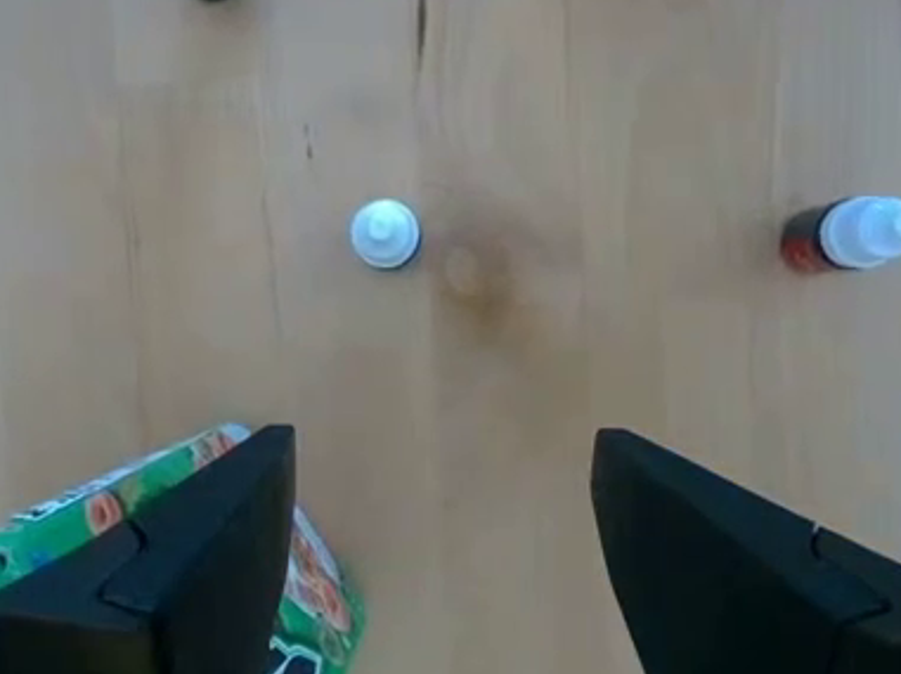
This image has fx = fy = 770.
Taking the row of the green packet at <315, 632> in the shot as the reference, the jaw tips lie above it.
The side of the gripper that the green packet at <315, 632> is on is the left.
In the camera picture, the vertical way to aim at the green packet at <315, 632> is down.
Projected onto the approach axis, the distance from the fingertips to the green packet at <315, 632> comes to 6 cm.
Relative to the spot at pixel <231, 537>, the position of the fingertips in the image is higher.
